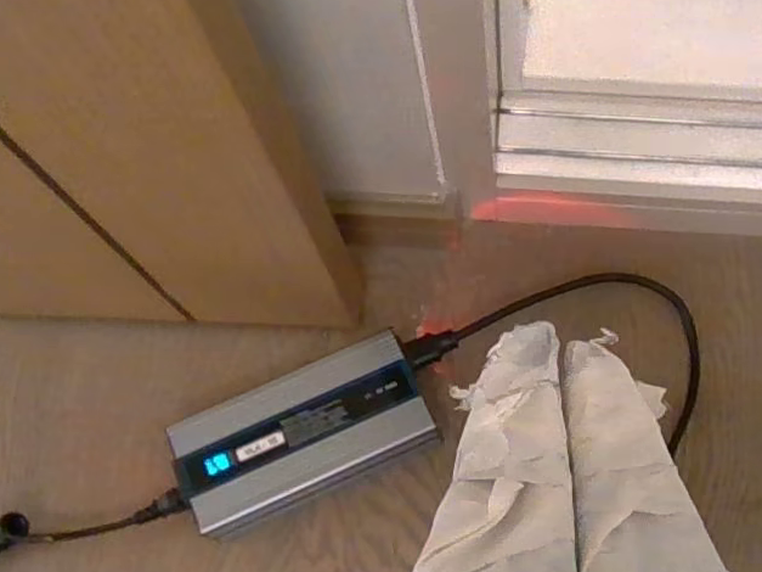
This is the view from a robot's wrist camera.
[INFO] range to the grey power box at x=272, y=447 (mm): 687
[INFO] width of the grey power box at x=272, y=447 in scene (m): 0.106
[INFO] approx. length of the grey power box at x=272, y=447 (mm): 220
